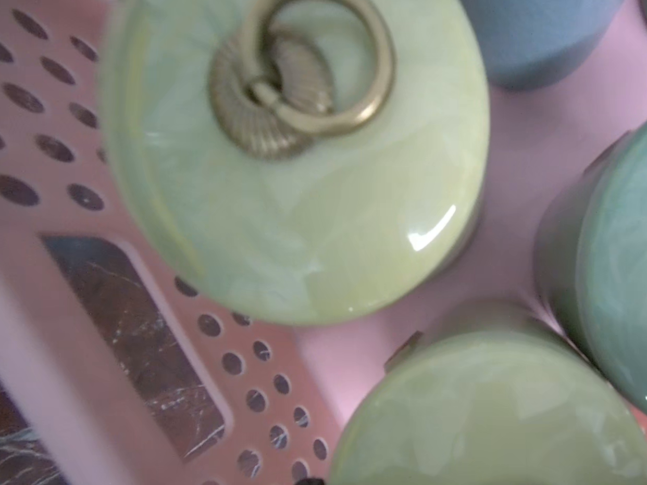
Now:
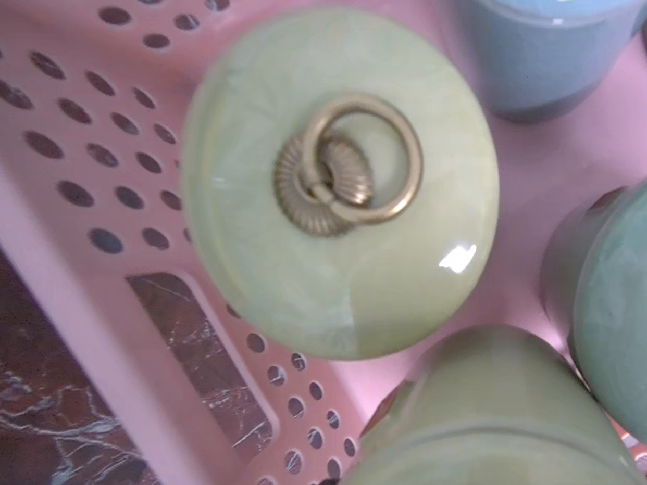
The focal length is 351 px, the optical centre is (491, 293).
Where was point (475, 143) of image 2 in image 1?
[460, 53]
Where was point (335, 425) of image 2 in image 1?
[303, 424]
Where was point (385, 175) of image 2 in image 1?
[349, 80]
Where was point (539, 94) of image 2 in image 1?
[532, 47]
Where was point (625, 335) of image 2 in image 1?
[640, 288]
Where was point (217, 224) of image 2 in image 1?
[139, 149]
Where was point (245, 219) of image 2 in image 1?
[172, 139]
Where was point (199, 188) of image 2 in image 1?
[118, 105]
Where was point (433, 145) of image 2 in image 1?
[408, 47]
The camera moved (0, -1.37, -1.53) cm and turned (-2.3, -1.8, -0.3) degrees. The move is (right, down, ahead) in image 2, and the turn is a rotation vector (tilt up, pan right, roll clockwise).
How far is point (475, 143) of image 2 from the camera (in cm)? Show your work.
Match in image 1: (460, 53)
Lens distortion: small, but non-square pixels can throw off triangulation
Depth ≈ 8.2 cm
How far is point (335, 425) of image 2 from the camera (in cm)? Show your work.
Match in image 1: (303, 424)
Lens distortion: small, but non-square pixels can throw off triangulation
Depth ≈ 16.4 cm
